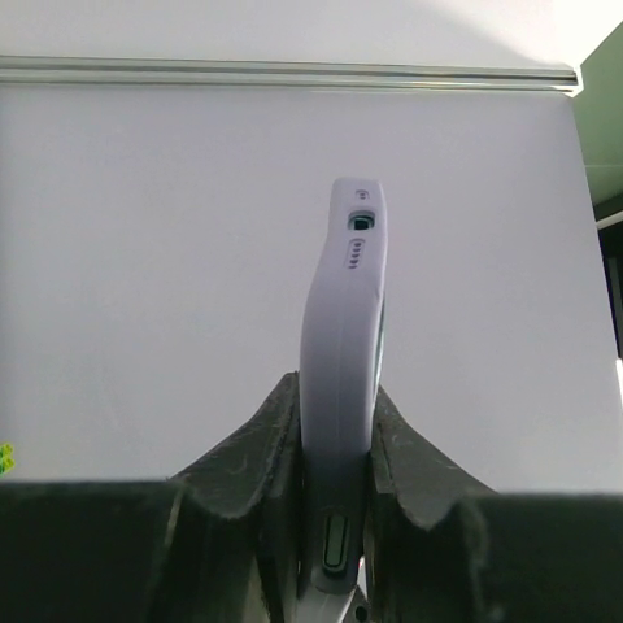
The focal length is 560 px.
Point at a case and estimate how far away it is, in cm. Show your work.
Position in the image: (344, 312)
Endpoints: (299, 398), (375, 403)
Size in pixels = √((375 − 299)² + (403 − 398)²) = 76 px
Actual size ≈ 1.3 cm
Distance = focal length × actual size / size in pixels = 560 × 1.3 / 76 = 9.6 cm
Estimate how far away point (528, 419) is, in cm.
87.7
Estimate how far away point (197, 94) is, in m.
0.847
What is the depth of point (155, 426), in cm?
78.0
